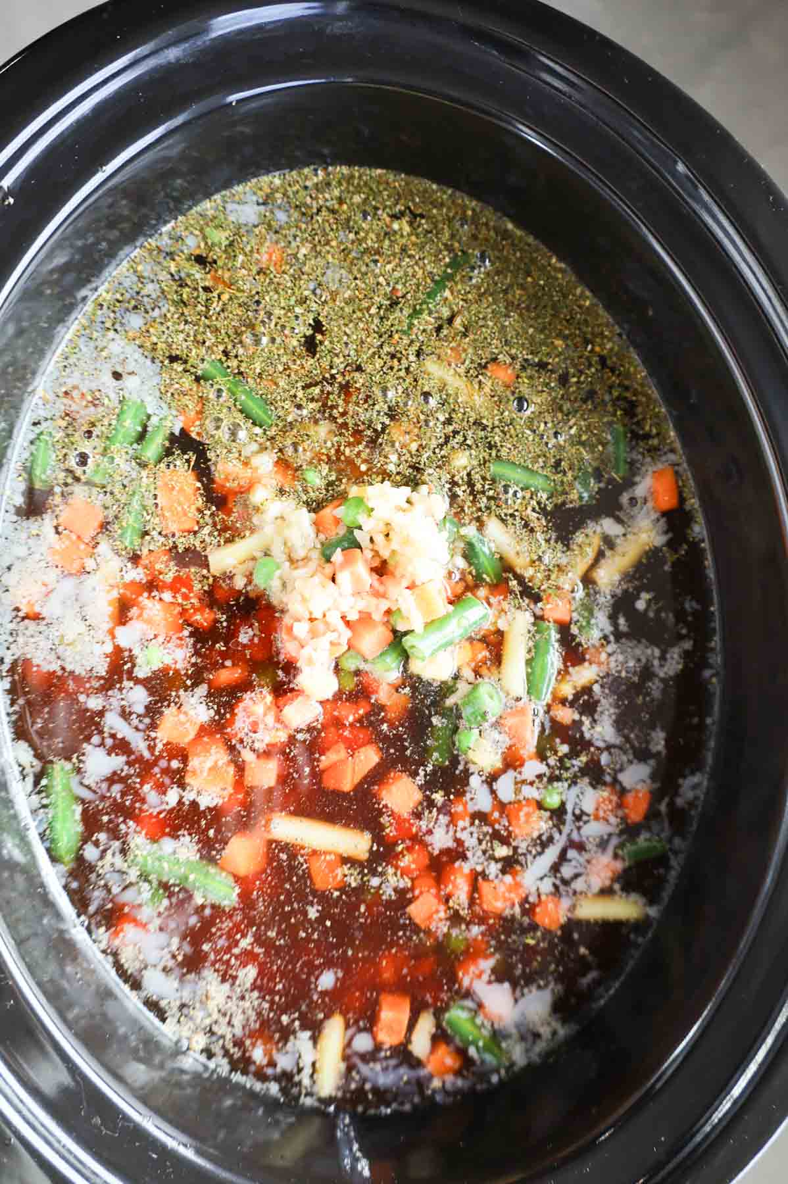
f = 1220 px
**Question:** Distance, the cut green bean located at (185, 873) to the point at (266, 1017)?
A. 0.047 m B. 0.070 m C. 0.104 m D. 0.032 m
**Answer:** A.

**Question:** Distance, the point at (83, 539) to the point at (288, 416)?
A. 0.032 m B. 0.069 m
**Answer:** B.

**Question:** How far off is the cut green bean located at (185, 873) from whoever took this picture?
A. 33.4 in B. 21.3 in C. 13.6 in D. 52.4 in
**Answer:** C.

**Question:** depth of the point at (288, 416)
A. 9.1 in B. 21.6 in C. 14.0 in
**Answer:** C.

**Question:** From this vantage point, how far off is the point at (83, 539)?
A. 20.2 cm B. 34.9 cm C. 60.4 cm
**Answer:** B.

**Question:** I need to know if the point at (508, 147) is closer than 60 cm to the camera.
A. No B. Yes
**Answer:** B.

